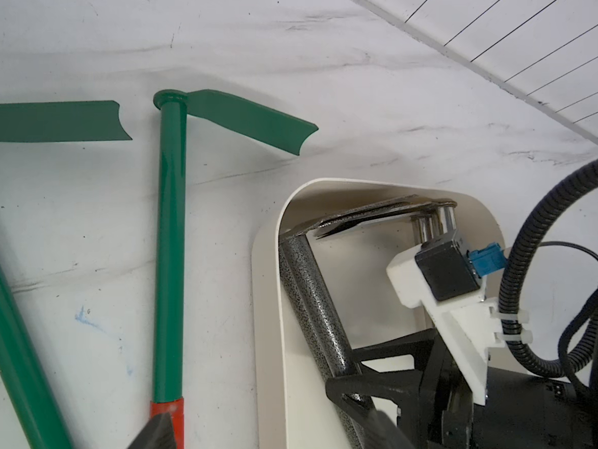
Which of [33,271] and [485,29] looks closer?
[33,271]

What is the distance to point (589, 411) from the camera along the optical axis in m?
0.204

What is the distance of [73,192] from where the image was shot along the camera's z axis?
0.248 meters

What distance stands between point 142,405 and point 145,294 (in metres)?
0.078

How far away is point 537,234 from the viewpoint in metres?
0.191

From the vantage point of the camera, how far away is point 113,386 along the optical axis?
0.237 meters

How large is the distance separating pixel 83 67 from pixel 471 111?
49.2cm

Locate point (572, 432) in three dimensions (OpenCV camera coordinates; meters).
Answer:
(0.144, 0.104, 0.201)

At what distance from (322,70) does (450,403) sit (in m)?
0.330

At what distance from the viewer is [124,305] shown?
0.251 m

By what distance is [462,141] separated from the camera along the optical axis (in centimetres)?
50.3

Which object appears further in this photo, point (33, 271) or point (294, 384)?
point (294, 384)

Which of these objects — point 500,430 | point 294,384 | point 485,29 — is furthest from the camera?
point 485,29

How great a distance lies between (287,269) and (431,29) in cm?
42.0

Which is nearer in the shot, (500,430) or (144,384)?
(500,430)

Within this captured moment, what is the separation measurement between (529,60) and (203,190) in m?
0.537

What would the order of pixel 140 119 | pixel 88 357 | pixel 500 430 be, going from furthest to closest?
pixel 140 119 → pixel 88 357 → pixel 500 430

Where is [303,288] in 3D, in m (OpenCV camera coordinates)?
(0.002, 0.051, 0.297)

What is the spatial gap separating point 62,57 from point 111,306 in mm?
196

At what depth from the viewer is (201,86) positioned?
32.2 cm

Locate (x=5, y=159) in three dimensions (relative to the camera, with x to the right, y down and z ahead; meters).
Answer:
(-0.218, -0.045, 0.229)

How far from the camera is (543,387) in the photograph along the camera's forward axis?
8.60 inches

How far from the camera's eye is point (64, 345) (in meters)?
0.226
